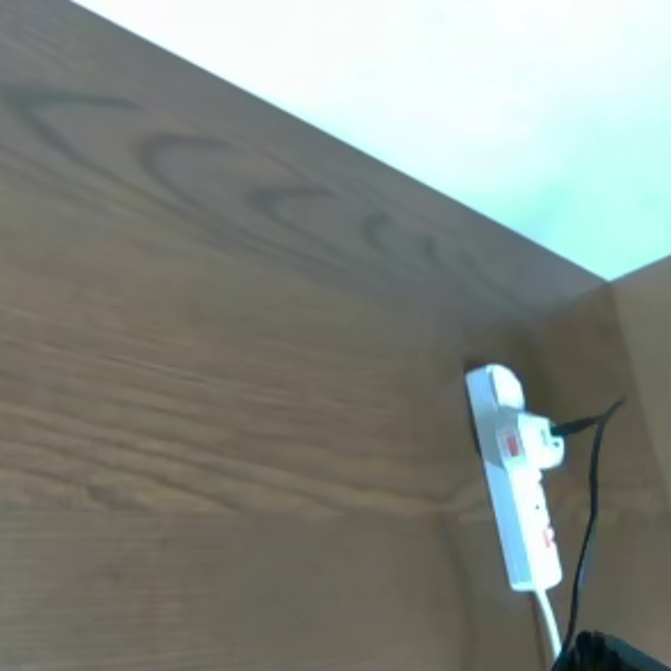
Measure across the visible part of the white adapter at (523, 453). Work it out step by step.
True span: about 20.4 cm
Endpoints: (504, 367), (552, 585)
Span in pixels = sqrt((552 - 504)^2 + (585 - 367)^2) = 223 px
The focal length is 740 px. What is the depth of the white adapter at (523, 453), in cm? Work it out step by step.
Distance = focal length * true span / span in pixels = 740 * 20.4 / 223 = 67.7 cm
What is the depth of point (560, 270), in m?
0.968
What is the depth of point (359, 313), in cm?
62.8
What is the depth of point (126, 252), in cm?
47.1
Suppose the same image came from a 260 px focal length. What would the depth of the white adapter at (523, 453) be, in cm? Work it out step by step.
Distance = focal length * true span / span in pixels = 260 * 20.4 / 223 = 23.8 cm
